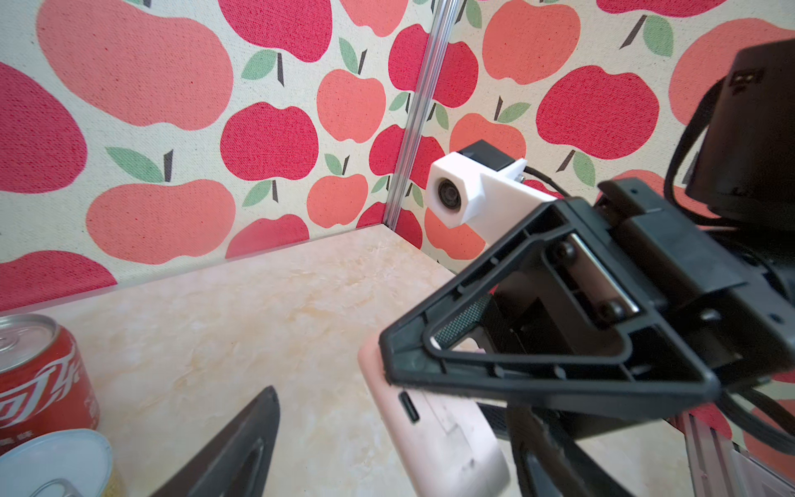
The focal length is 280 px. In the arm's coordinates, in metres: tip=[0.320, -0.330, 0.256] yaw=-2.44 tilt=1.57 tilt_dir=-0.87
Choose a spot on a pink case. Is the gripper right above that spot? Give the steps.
Pink case: pixel (434, 435)
Where the gripper would land: (392, 400)
Offset right in the image ≈ 0.015 m
Offset up in the image ≈ -0.007 m
Image right, in the arm's axes = (cos(yaw), sin(yaw)) = (cos(-2.44), sin(-2.44)) = (-0.764, -0.645)
Image up, in the arm's axes = (-sin(yaw), cos(yaw)) = (0.645, -0.764)
Move = offset right × image right + offset up × image up = 0.015 × (-0.764, -0.645) + (-0.007) × (0.645, -0.764) = (-0.016, -0.004) m
Goal = tip + move = (0.320, -0.330) + (-0.016, -0.004) = (0.304, -0.334) m
Length of the move = √((-0.016)² + (-0.004)²) = 0.016 m
Lined up (within 0.02 m)? 0.016 < 0.02, so yes
